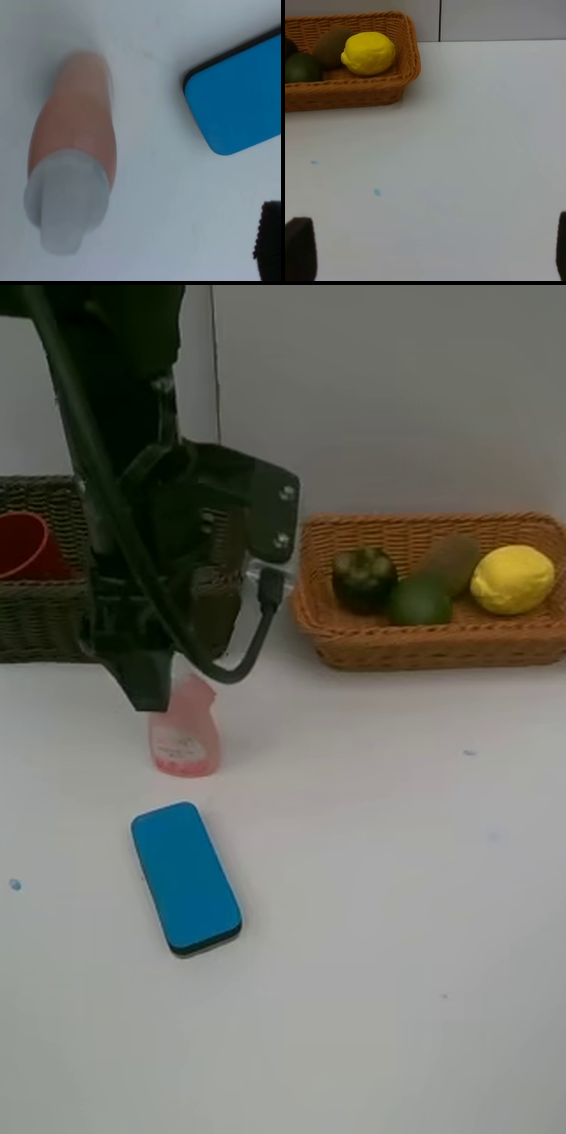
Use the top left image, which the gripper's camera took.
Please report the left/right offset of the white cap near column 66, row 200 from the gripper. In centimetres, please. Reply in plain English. Lining my fingers up with the white cap near column 66, row 200 takes a sideways move of 1.5 cm to the left.
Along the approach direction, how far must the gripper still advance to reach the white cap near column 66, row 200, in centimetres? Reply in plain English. Only counting the approach direction, the white cap near column 66, row 200 is forward of the fingertip plane by 1.1 cm.
